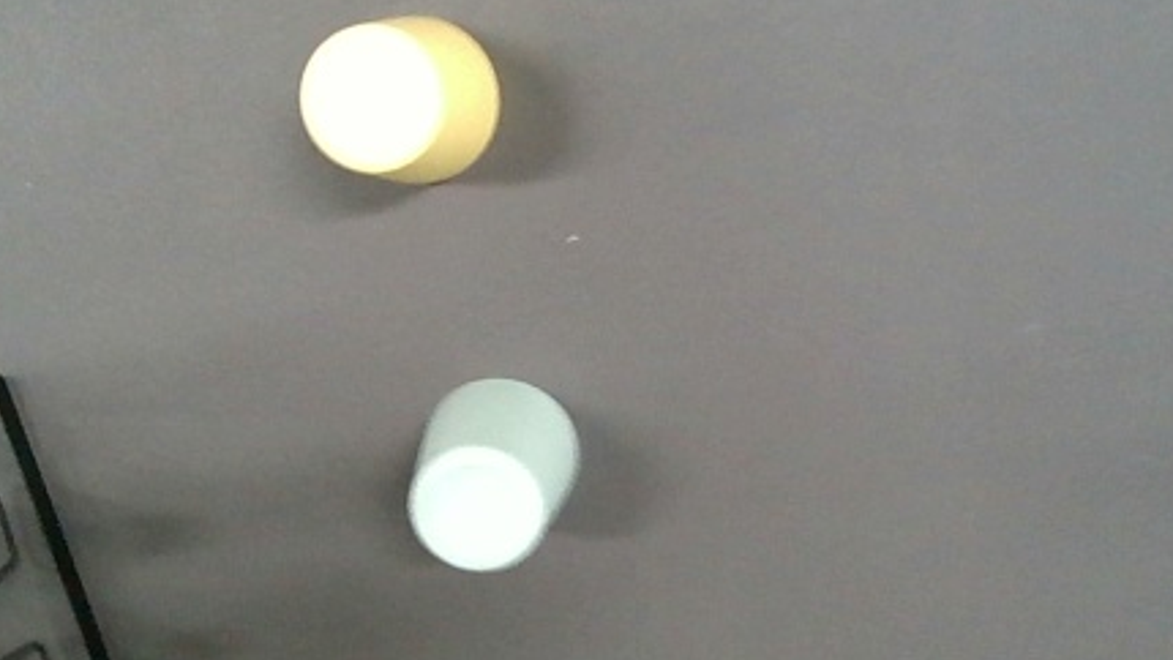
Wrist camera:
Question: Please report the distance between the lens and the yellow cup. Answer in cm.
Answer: ~40.5 cm

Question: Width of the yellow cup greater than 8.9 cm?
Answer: No

